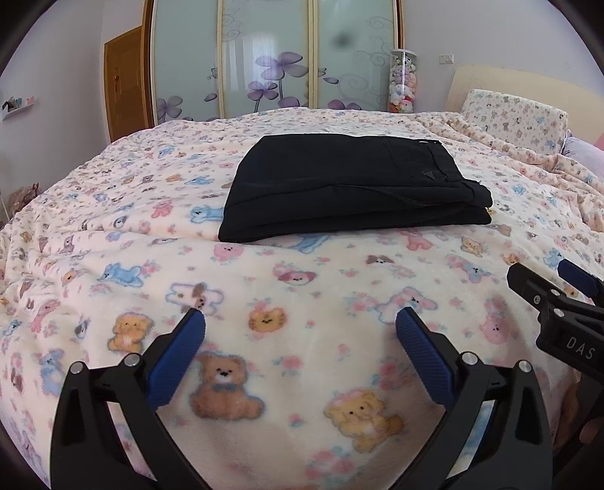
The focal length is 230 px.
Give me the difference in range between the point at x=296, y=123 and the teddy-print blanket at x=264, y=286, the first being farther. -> About 72.6 cm
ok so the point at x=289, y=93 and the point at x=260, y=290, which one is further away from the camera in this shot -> The point at x=289, y=93
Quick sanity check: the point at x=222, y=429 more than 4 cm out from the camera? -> Yes
